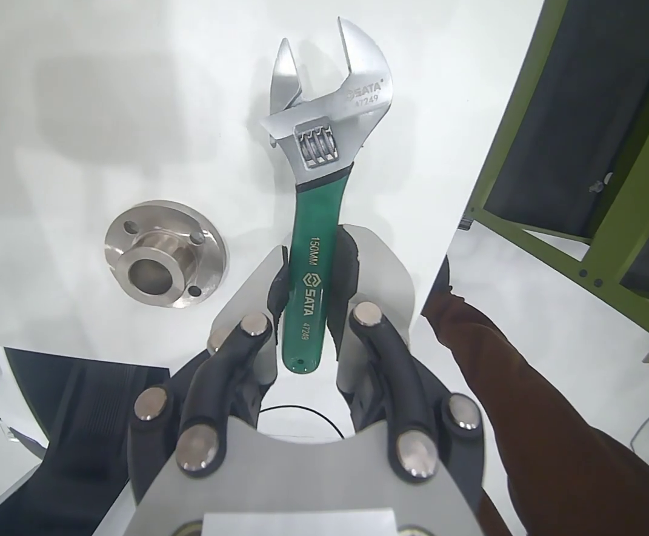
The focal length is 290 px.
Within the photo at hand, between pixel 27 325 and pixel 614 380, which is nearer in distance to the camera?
pixel 27 325

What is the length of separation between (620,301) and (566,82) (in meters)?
0.453

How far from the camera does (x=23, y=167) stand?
117 mm

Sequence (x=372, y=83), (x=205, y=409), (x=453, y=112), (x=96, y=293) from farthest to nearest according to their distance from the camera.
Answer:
(x=96, y=293)
(x=453, y=112)
(x=372, y=83)
(x=205, y=409)

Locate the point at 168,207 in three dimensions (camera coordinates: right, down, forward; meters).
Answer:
(-0.072, -0.028, 0.127)

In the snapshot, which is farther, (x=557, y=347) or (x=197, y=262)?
(x=557, y=347)

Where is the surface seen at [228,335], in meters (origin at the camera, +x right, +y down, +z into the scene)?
(-0.029, 0.020, 0.086)

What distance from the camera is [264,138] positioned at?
0.120 metres

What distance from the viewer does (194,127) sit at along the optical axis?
11.5 centimetres

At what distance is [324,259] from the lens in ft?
0.400

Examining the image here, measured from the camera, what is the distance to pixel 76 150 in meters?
0.116

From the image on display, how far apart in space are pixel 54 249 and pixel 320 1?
0.168 metres

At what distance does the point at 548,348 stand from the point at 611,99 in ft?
3.220

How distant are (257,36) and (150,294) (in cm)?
11.9

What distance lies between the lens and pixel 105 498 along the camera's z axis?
1.539ft

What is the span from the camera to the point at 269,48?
4.08 inches

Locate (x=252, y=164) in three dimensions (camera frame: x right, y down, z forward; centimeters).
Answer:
(-3.2, -4.6, 12.4)

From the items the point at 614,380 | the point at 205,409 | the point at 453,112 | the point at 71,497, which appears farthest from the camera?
the point at 614,380

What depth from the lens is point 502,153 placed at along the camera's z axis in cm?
59.8

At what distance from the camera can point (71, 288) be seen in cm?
14.8

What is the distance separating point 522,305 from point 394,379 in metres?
1.227

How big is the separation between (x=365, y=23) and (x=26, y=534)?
0.783 m

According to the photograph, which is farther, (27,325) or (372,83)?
(27,325)
